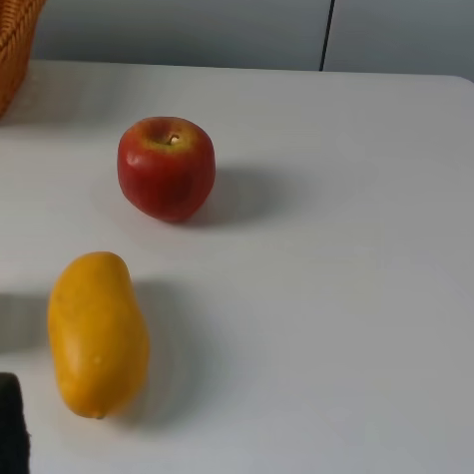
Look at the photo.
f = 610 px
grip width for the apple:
75mm
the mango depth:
355mm
